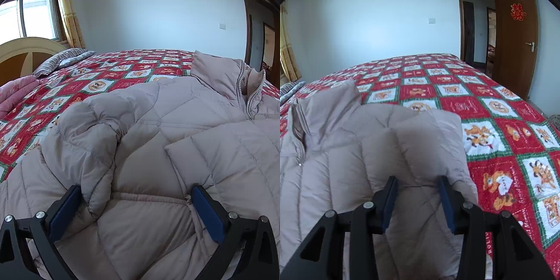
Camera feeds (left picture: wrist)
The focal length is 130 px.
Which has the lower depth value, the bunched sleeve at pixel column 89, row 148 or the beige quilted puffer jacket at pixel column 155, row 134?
bunched sleeve

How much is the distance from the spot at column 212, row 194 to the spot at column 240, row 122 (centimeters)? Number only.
11.8

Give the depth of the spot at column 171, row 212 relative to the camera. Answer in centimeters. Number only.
8.5

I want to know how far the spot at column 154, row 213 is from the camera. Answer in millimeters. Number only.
84

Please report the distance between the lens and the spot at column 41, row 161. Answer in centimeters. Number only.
11.7

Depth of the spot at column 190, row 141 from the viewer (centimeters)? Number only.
12.0

